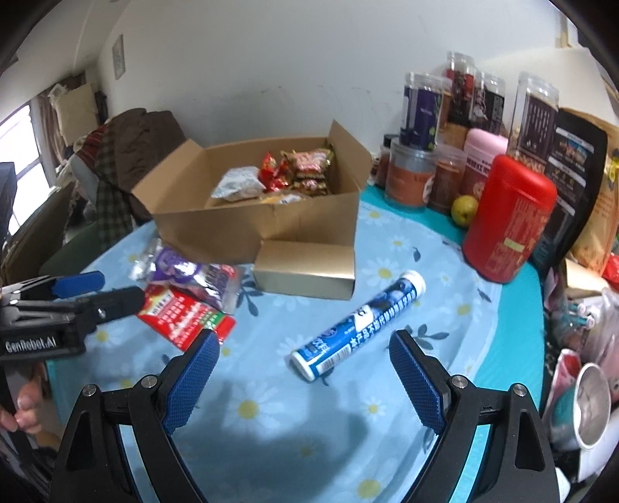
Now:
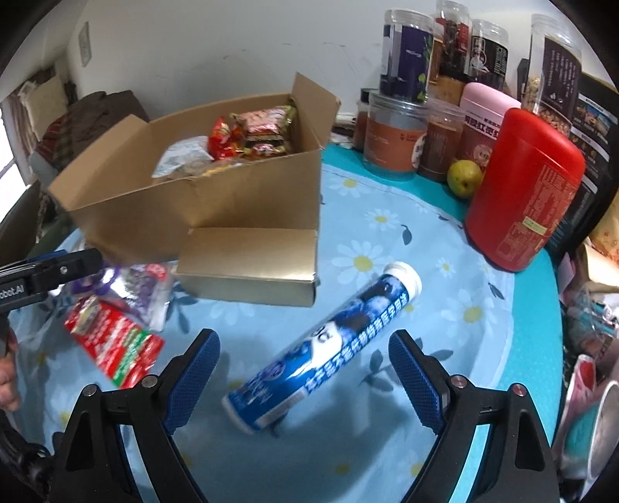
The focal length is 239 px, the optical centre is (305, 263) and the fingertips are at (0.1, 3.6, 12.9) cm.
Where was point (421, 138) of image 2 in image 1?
[430, 179]
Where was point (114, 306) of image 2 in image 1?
[190, 294]
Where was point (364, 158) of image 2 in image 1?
[385, 194]
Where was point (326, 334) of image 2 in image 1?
[363, 311]
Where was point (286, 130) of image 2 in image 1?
[326, 170]
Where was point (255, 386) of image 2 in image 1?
[317, 342]
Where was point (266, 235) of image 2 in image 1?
[318, 248]
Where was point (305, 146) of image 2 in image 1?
[343, 185]
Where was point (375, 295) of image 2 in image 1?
[394, 289]
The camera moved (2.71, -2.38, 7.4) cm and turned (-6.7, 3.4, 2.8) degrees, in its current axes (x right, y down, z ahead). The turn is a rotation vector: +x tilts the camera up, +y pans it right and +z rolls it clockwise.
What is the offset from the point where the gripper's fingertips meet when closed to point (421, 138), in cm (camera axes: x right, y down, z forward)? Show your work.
Match in image 1: (430, 179)
Lens distortion: too large to triangulate
Estimated depth ≈ 24.1 cm
Right of the camera ≈ 14.4 cm
Down from the camera ≈ -15.6 cm
From the fingertips = (right, down, depth) - fingertips = (14.4, -15.6, 24.1) - (0.1, 3.6, 12.9) = (14.3, -19.2, 11.2) cm
Between the fingers? no
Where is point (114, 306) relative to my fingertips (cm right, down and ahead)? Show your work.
Match in image 1: (190, 294)
Lens distortion: too large to triangulate
Estimated depth ≈ 15.5 cm
Right of the camera ≈ -16.5 cm
Down from the camera ≈ 3.7 cm
From the fingertips = (right, down, depth) - fingertips = (-16.5, 3.7, 15.5) - (0.1, 3.6, 12.9) = (-16.6, 0.1, 2.6) cm
Between the fingers? no
